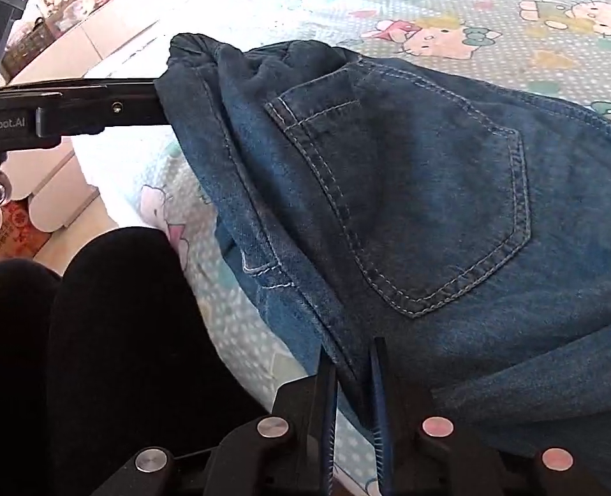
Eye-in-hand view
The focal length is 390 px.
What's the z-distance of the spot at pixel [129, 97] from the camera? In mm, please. 139 millimeters.
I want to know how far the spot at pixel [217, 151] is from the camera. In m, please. 0.130 meters.
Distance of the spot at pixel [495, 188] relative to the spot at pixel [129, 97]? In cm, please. 15.3 centimeters.
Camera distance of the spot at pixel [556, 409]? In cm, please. 9.6 centimeters.
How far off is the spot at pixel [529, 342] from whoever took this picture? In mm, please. 112 millimeters.
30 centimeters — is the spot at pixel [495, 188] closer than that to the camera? Yes.
